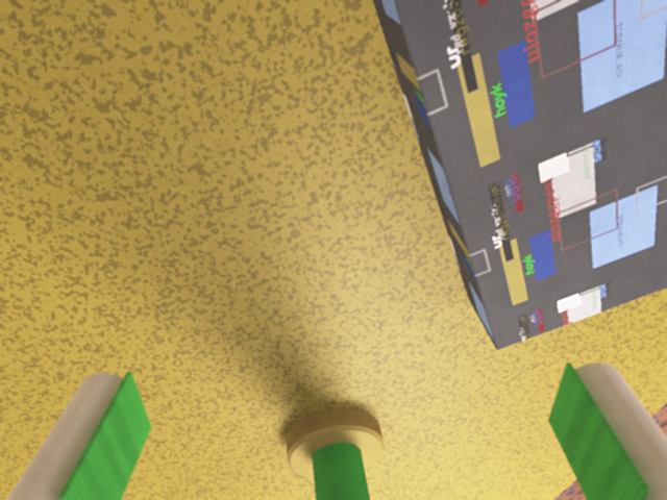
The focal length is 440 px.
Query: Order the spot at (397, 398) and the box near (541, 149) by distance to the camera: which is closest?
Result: the box near (541, 149)
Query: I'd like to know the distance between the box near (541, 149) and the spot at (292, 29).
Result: 12.9 centimetres
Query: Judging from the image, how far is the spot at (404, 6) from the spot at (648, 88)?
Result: 11.8 centimetres
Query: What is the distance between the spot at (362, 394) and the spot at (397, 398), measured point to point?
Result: 3.5 centimetres
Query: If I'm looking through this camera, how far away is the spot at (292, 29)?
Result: 20.9 centimetres
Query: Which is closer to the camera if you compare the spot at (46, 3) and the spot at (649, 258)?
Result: the spot at (46, 3)
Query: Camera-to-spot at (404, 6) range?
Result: 16.3 centimetres
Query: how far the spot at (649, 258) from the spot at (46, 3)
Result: 33.5 centimetres
